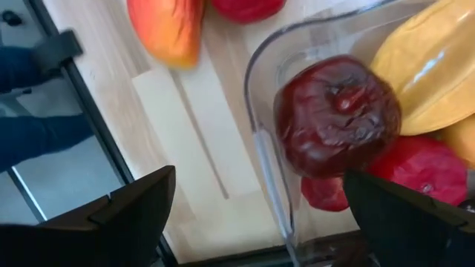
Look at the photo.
Which direction, right or left, would a robot push the dark red apple at (338, 115) to get it to the yellow fruit at (431, 67)? Answer: right
The dark red apple at (338, 115) won't move. To reach it, does the yellow fruit at (431, 67) go up or down in the image? Answer: down
So if the arm pushes the gripper 7.9 cm forward, do the fingertips end up past the yellow fruit at (431, 67) or not? Answer: yep
